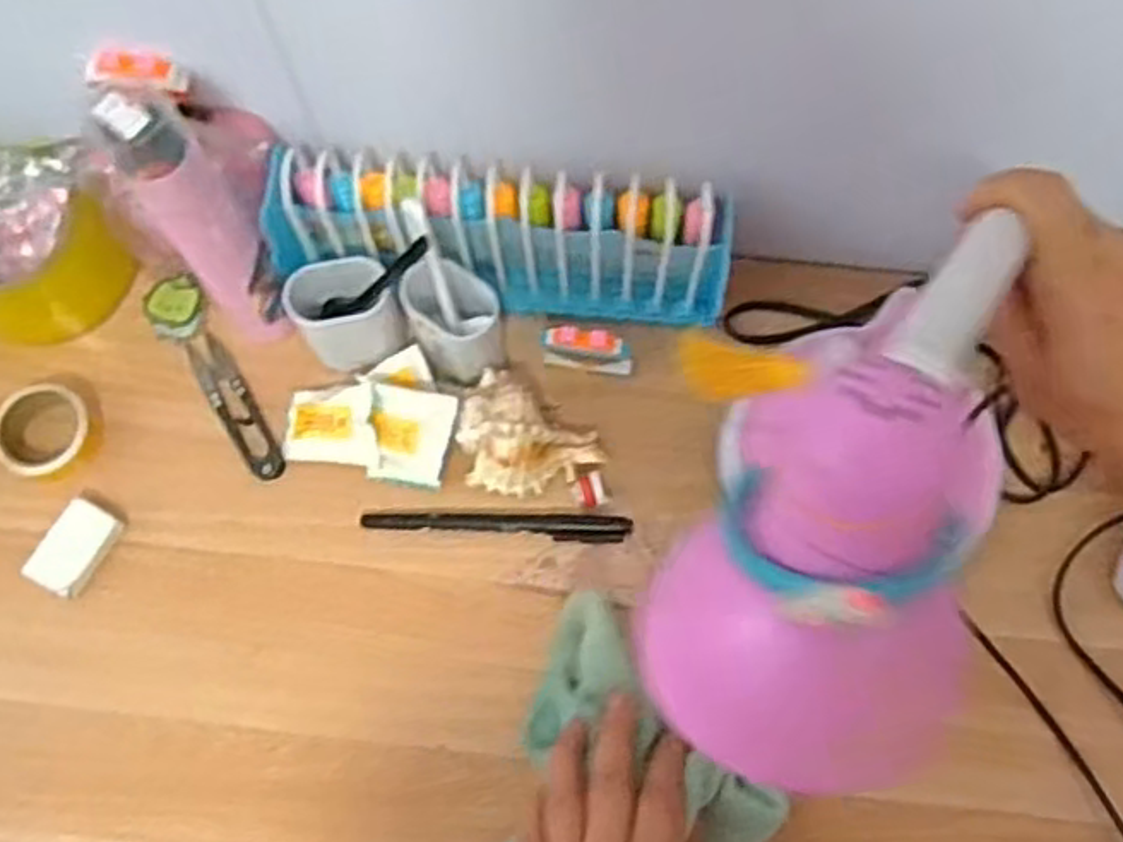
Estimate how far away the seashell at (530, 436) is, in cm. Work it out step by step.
Edge pixels: (456, 440), (598, 440)
Actual size ≈ 7.4 cm
Size in the image = 598 - 456 = 142 px
Focal length ≈ 1040 px
Depth = focal length × actual size / size in the image = 1040 × 7.4 / 142 = 54.2 cm
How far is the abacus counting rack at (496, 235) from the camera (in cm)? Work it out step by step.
Edge pixels: (260, 214), (733, 259)
Actual size ≈ 24.9 cm
Size in the image = √((733 - 260)² + (259 - 214)²) = 475 px
Depth = focal length × actual size / size in the image = 1040 × 24.9 / 475 = 54.5 cm
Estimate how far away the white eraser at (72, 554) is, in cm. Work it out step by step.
Edge pixels: (105, 504), (42, 590)
Actual size ≈ 5.5 cm
Size in the image = √((105 - 42)² + (590 - 504)²) = 107 px
Depth = focal length × actual size / size in the image = 1040 × 5.5 / 107 = 53.5 cm
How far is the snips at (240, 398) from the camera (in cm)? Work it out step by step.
Edge pixels: (195, 334), (275, 480)
Actual size ≈ 9.1 cm
Size in the image = √((275 - 195)² + (480 - 334)²) = 166 px
Depth = focal length × actual size / size in the image = 1040 × 9.1 / 166 = 57.0 cm
